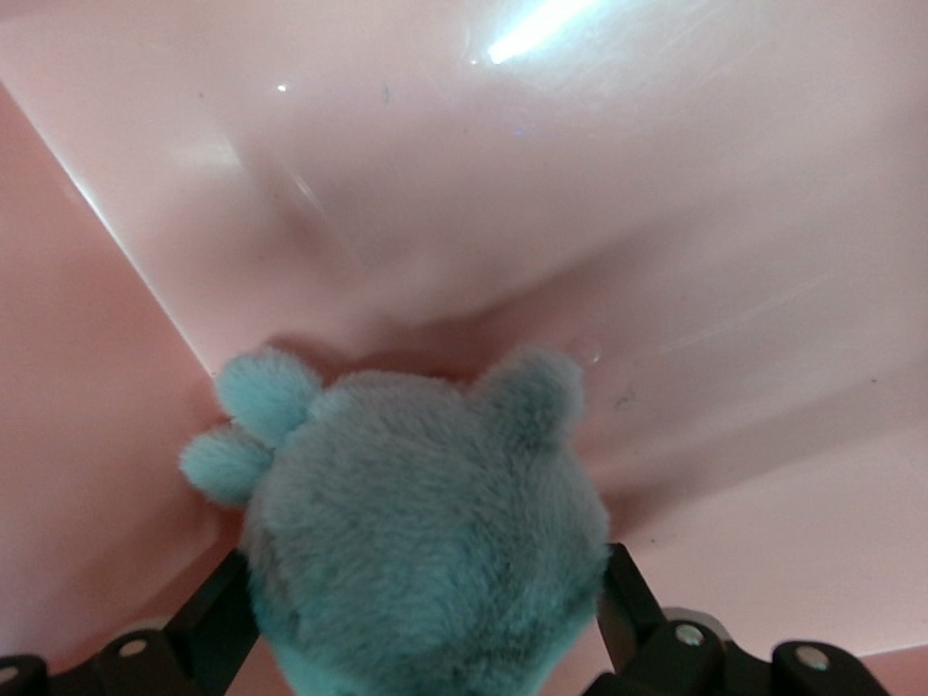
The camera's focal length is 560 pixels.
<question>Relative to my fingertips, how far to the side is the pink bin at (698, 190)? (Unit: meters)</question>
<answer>Right by 0.066 meters.</answer>
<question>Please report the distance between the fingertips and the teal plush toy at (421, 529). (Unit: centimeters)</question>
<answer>5.1 centimeters.</answer>
